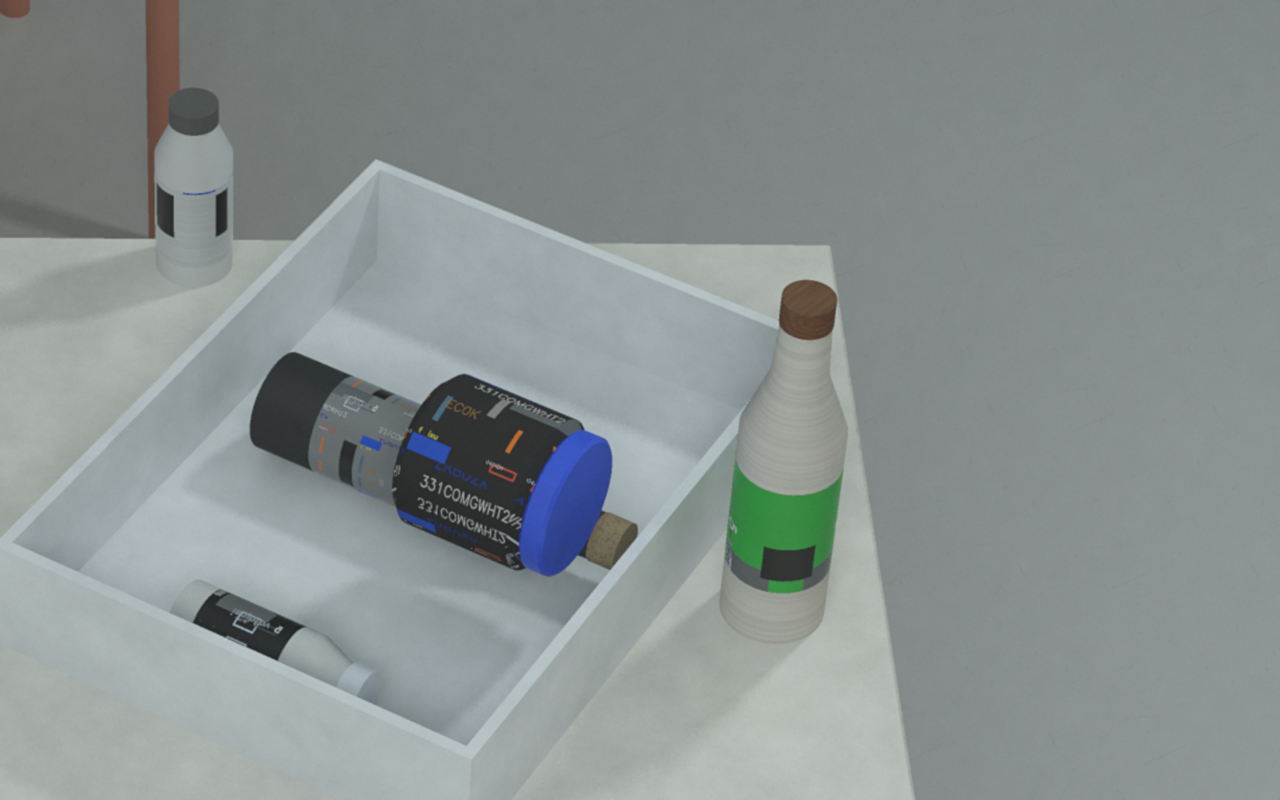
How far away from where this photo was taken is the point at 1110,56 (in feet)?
13.225

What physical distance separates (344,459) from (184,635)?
0.646ft

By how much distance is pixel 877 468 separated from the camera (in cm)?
357.9

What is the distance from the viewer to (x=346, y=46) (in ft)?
13.005

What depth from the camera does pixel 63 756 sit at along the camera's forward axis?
2.305m

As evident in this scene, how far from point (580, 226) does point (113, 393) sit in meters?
1.300

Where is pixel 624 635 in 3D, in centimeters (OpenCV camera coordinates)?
(-0.9, 13.1, 237.4)

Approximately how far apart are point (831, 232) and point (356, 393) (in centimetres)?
141.1

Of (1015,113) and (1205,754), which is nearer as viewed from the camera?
(1205,754)

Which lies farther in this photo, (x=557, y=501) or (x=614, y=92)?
(x=614, y=92)

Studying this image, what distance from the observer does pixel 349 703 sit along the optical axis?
88.38 inches

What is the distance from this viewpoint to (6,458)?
97.52 inches

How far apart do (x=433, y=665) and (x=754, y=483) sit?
0.208 meters

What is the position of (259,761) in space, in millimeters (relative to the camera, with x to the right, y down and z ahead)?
(-206, 196, 2311)

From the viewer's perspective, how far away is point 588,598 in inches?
91.16

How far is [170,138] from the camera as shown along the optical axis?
254.3cm

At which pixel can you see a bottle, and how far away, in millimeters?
[787, 480], 2322 millimeters

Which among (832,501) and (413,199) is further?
(413,199)
